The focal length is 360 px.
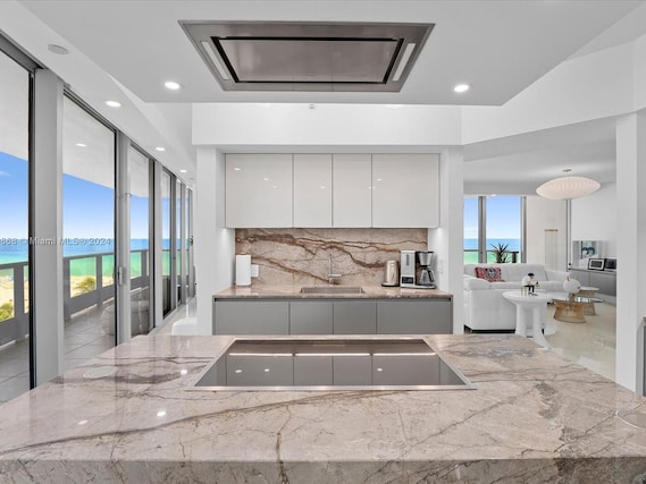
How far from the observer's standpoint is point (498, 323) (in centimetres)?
513

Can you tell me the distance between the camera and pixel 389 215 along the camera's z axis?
3.60 metres

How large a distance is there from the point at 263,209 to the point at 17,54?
2.03m

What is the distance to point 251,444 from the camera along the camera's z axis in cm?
86

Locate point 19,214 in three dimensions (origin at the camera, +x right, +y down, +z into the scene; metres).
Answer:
(-2.02, -0.18, 2.45)

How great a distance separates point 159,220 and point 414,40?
206 inches

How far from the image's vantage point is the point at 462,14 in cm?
117

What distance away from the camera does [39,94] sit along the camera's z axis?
259 centimetres

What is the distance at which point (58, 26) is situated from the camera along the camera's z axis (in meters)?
1.29

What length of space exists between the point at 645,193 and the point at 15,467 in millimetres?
3420

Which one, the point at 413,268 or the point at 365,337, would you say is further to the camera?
the point at 413,268

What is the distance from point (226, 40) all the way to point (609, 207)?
945 cm

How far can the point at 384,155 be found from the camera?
361 cm

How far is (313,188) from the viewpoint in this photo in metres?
3.58

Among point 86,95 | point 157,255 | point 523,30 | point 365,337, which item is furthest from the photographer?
point 157,255

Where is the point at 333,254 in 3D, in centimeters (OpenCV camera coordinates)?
(11, 13, 390)

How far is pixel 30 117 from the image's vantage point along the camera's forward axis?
258 cm

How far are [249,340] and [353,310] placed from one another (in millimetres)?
1627

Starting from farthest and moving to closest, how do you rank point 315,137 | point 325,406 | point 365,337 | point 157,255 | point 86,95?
point 157,255 > point 315,137 > point 86,95 > point 365,337 > point 325,406

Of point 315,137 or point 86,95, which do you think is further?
point 315,137

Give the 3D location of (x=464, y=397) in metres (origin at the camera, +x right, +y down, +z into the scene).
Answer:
(0.43, 0.48, 1.11)

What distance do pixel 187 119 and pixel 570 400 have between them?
14.3 feet
